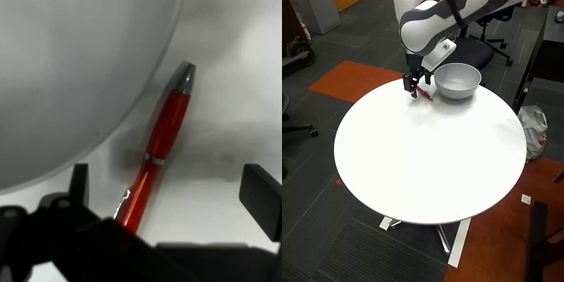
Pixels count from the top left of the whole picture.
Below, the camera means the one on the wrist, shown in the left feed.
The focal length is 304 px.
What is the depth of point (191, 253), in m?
0.093
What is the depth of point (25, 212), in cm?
11.2
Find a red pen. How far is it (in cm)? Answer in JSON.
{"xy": [166, 128], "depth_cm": 16.5}
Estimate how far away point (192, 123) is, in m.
0.173
